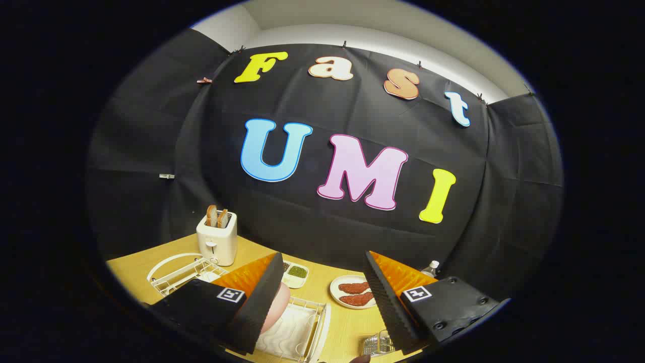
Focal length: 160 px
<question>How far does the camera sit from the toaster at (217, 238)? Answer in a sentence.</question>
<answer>From the lens, the toaster at (217, 238) is about 0.396 m away.</answer>
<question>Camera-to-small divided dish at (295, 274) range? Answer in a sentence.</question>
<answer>From the viewpoint of this photo, the small divided dish at (295, 274) is 0.506 m away.</answer>
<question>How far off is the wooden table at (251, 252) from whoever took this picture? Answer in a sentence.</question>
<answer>The z-distance from the camera to the wooden table at (251, 252) is 0.584 m.</answer>
